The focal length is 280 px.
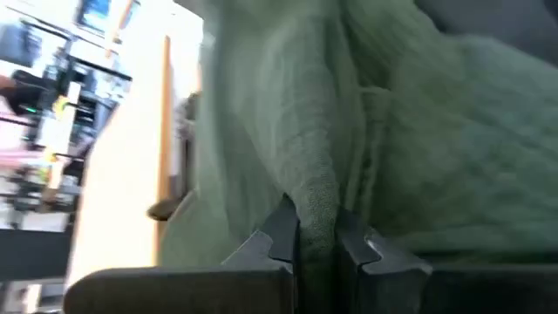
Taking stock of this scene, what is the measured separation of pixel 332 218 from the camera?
82 mm

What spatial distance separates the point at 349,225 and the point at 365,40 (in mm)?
113

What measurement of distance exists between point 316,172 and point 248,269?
6.2 cm

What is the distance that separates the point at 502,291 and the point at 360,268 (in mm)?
25

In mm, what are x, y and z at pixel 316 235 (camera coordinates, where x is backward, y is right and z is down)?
(-80, 10, 21)

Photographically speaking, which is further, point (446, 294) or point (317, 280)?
point (317, 280)

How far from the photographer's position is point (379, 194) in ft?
0.42

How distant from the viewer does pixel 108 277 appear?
0.04 meters

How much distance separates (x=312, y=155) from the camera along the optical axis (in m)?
0.10

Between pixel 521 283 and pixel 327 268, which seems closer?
pixel 521 283

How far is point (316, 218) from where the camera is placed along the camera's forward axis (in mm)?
88

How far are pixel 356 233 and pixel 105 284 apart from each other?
0.183 ft

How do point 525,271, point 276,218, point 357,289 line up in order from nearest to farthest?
point 525,271
point 357,289
point 276,218

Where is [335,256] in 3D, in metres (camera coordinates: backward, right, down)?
(-0.074, 0.014, 0.025)

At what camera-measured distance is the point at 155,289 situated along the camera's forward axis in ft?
0.12

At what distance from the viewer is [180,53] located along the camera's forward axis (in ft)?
1.91

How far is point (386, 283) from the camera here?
45mm
